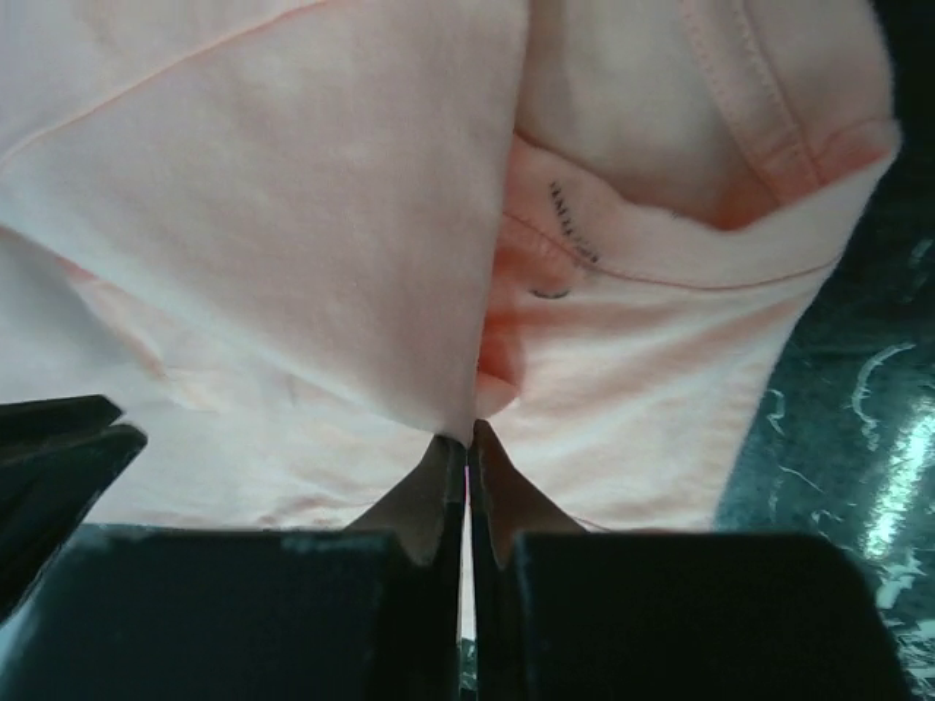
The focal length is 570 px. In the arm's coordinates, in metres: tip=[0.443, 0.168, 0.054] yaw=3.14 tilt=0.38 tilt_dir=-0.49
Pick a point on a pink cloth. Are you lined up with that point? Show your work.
Pink cloth: at (313, 203)
Going straight down, the gripper lands at: (512, 338)
Error right in the image ≈ -0.064 m
Error up in the image ≈ 0.035 m
Image right, in the arm's axes = (cos(yaw), sin(yaw)) = (cos(3.14), sin(3.14)) = (-1.000, 0.002)
Image up, in the arm's axes = (-sin(yaw), cos(yaw)) = (-0.002, -1.000)
Move = error right × image right + error up × image up = -0.064 × (-1.000, 0.002) + 0.035 × (-0.002, -1.000) = (0.064, -0.035) m
New position = tip + move = (0.443, 0.168) + (0.064, -0.035) = (0.507, 0.133) m
Length of the move = √(0.064² + (-0.035)²) = 0.073 m
Lined up (within 0.02 m)? 0.073 ≥ 0.02, so no
